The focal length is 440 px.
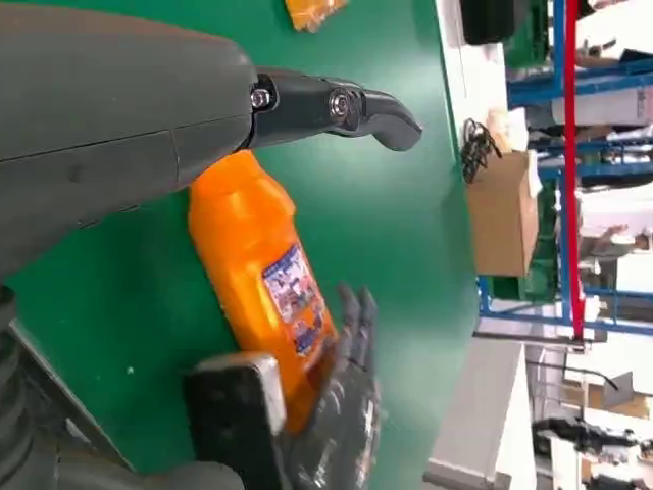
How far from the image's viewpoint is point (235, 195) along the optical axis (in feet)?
1.046

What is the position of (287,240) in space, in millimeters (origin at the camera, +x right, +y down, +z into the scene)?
(-32, -4, 352)

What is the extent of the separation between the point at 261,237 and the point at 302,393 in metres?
0.133

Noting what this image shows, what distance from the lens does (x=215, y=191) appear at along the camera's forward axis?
12.41 inches

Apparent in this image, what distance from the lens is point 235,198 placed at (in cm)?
31.9

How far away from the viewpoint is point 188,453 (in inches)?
13.40

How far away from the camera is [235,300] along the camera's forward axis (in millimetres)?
332

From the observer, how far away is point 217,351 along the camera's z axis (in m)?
0.366

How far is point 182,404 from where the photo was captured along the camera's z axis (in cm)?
33.5

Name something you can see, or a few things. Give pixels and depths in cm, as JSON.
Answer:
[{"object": "orange bottle", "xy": [265, 266], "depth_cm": 33.4}]

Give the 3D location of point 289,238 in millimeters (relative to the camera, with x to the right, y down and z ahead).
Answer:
(-30, -5, 354)

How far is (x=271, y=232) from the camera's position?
338 mm
